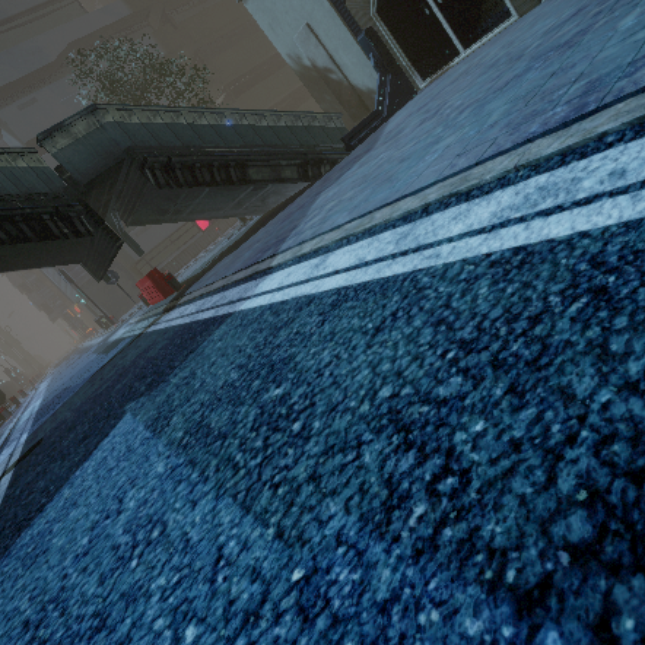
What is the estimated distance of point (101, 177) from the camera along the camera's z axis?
9585 millimetres

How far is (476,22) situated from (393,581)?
43.6 ft

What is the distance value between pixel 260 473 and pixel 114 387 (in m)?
5.29

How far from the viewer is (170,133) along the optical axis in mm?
9996

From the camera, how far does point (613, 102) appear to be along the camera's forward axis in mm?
2196

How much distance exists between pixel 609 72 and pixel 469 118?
1.90 m

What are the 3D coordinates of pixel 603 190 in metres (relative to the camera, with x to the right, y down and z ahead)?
(1.07, -0.50, 1.69)

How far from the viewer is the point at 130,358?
802cm

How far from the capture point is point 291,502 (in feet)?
5.08

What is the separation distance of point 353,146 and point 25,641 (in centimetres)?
1139

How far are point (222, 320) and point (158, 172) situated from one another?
6.29m

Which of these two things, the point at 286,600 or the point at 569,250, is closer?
the point at 286,600

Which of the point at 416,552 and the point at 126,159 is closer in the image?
the point at 416,552

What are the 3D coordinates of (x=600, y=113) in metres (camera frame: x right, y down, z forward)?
(1.43, -1.08, 2.25)

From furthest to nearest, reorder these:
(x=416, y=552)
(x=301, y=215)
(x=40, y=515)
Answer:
(x=301, y=215), (x=40, y=515), (x=416, y=552)

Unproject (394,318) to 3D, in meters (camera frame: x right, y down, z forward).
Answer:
(0.32, -0.03, 2.08)

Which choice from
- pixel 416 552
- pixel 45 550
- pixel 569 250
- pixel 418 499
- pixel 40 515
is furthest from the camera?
pixel 40 515

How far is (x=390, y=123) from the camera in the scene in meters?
10.8

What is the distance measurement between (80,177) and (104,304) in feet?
76.3

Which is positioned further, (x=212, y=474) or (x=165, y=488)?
(x=165, y=488)

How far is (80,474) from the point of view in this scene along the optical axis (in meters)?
3.78

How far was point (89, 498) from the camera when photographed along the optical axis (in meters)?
3.12

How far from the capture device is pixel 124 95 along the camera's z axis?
16159mm
